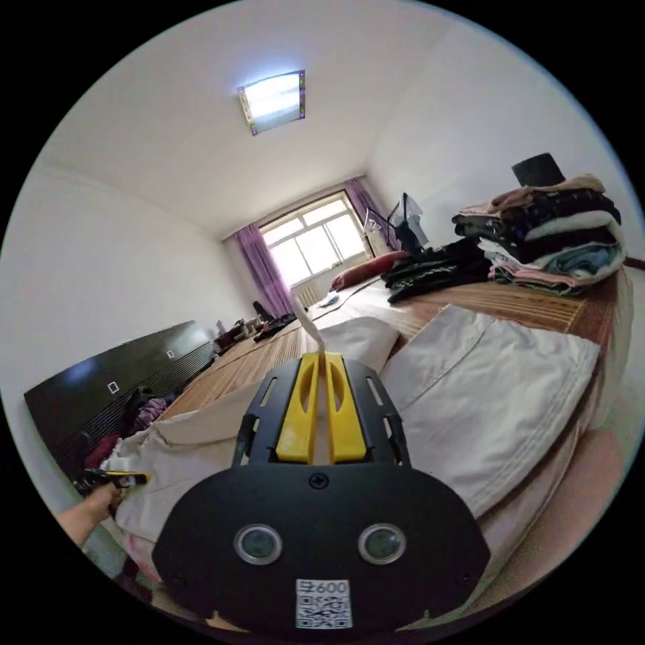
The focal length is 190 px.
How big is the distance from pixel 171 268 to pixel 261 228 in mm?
2863

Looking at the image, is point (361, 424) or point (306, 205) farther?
point (306, 205)

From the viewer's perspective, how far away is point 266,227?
427.0 cm

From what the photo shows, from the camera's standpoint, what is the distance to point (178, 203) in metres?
2.114

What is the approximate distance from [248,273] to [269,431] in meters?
4.797

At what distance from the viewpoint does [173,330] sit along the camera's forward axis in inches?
67.78

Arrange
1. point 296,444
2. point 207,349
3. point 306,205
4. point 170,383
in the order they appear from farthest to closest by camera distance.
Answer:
1. point 306,205
2. point 207,349
3. point 170,383
4. point 296,444

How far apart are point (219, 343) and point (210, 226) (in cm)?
268.4

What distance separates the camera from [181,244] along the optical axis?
2367 mm

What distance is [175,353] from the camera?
1595mm

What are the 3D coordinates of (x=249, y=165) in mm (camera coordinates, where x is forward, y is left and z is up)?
(2258, 1170, 2688)

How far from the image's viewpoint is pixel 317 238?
4.469m

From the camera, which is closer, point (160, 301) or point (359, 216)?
point (160, 301)

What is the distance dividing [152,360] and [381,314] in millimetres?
1868

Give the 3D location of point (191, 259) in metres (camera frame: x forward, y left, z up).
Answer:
(2.531, 2.124, 1.144)

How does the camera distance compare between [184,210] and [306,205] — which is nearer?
[184,210]

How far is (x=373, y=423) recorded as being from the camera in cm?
6.8

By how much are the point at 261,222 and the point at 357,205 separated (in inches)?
97.44

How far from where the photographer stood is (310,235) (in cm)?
443.8

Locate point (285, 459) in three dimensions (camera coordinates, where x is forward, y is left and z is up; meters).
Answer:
(0.057, 0.012, -0.046)

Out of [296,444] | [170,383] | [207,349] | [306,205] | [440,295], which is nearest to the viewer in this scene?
[296,444]

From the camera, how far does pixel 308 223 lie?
4.390 meters

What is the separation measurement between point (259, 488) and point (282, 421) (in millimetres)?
30
